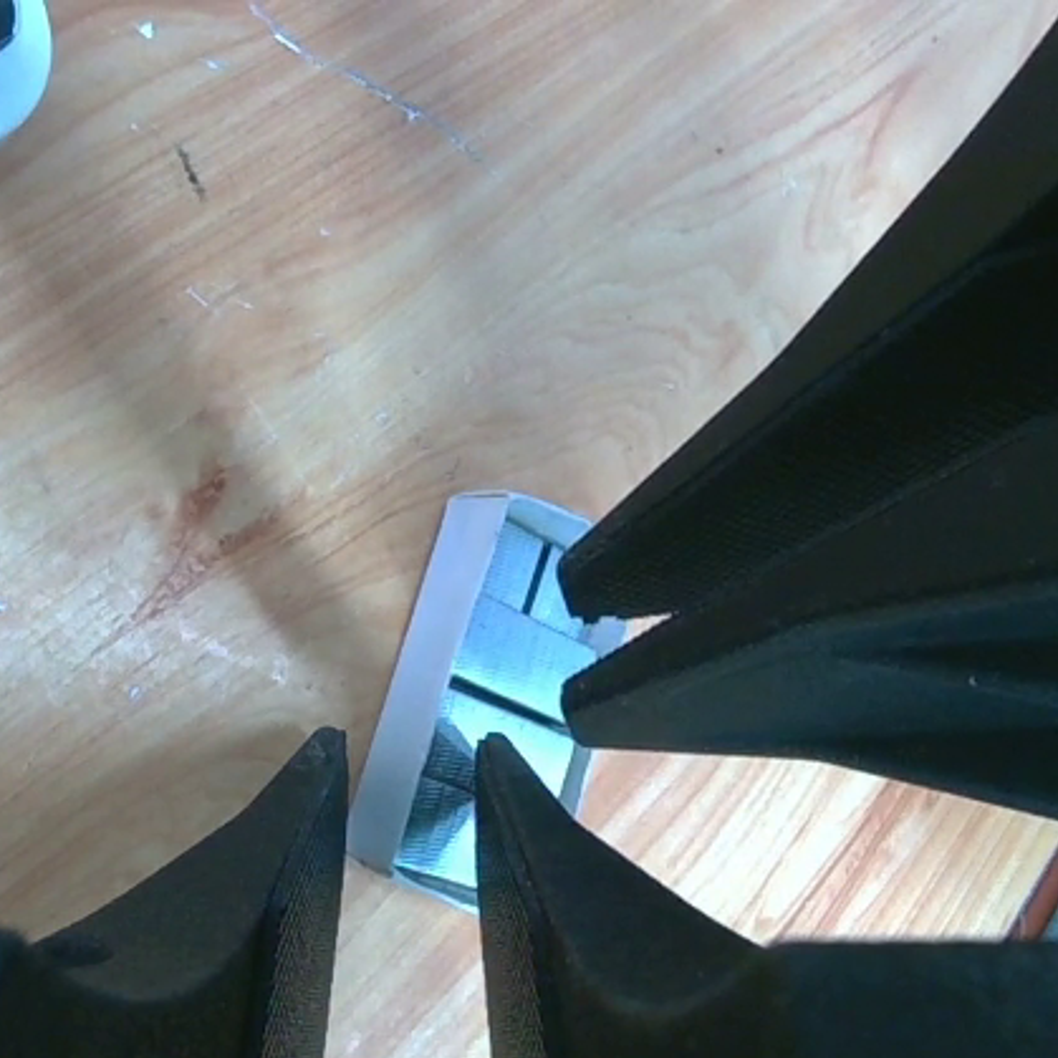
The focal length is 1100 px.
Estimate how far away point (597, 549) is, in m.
0.131
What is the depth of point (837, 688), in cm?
10.9
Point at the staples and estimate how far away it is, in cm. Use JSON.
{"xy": [523, 650], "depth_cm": 15.7}
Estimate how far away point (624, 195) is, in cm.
18.1
